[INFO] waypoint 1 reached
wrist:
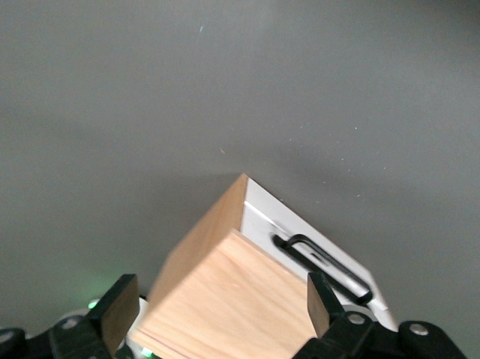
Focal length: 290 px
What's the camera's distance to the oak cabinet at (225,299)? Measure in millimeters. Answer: The depth is 392 millimeters.
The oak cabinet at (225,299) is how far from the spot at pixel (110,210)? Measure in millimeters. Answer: Just about 341 millimeters.
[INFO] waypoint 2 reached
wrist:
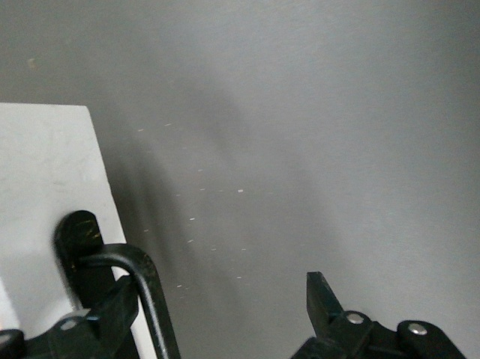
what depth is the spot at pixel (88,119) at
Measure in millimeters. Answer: The spot at pixel (88,119) sits about 163 millimeters away.
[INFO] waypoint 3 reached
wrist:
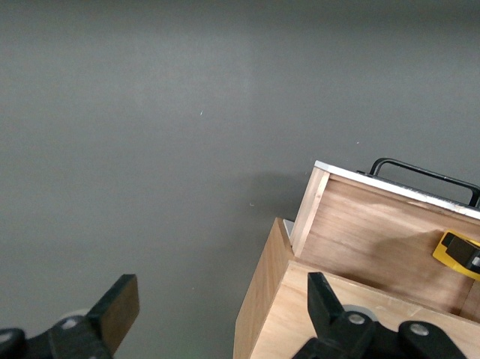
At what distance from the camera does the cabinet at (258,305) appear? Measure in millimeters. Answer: Its depth is about 472 millimeters.
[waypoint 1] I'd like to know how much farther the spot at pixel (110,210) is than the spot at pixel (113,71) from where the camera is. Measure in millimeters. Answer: 105 millimeters behind.
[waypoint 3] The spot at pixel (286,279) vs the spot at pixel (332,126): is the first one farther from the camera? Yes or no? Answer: no
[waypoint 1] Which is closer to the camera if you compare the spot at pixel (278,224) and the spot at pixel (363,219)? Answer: Closer: the spot at pixel (278,224)
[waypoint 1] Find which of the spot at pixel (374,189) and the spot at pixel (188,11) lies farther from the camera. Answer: That would be the spot at pixel (374,189).
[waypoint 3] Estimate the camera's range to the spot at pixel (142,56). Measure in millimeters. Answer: About 543 millimeters.
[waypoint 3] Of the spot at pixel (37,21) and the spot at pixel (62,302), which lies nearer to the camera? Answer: The spot at pixel (37,21) is closest.
